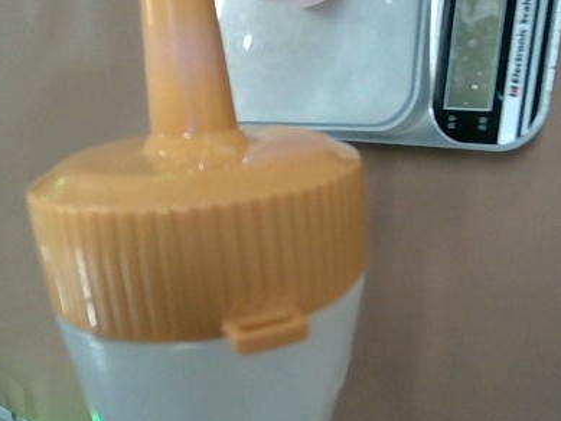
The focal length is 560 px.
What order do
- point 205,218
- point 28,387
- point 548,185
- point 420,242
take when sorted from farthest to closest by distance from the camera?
point 28,387, point 420,242, point 548,185, point 205,218

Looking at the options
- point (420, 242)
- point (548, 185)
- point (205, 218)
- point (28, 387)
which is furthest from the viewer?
point (28, 387)

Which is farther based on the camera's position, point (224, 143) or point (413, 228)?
point (413, 228)

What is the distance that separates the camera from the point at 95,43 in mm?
435

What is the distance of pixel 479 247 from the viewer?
0.277 metres

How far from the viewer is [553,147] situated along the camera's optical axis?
255 millimetres

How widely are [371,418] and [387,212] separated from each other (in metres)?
0.122

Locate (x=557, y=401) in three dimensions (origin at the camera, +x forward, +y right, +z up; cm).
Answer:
(25.7, 13.5, -9.3)

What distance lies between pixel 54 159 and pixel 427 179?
325 mm

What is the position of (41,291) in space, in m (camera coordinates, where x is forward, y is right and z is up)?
(0.507, -0.216, -0.074)

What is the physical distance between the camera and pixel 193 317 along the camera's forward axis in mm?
88

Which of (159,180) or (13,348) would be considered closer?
(159,180)

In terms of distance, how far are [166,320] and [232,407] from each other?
2.2cm

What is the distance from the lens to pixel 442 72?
0.264 metres

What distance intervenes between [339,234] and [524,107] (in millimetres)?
184

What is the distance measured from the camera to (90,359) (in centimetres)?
9.6

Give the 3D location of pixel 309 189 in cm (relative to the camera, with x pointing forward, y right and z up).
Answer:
(8.9, 0.5, 0.3)

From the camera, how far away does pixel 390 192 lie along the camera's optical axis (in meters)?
0.304

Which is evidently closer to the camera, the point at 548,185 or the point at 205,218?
the point at 205,218

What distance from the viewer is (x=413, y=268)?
0.298m

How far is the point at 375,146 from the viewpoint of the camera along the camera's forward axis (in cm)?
30.7

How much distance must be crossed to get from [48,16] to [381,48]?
0.315 m

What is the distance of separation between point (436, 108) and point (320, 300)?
19.4 centimetres
